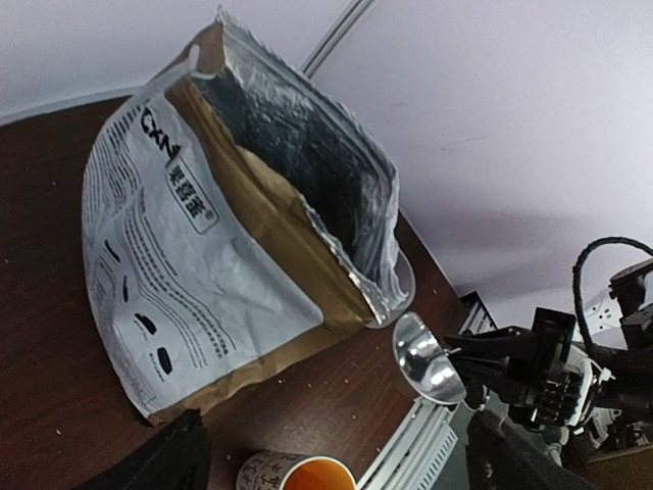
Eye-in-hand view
How much left-right adjustment before the fingers are lined up with the scoop?
A. 5.9 cm right B. 5.9 cm left
-> A. 5.9 cm right
how far ahead of the gripper tips is the scoop along its axis
A. 18.1 cm B. 10.7 cm C. 6.3 cm D. 3.7 cm
-> B. 10.7 cm
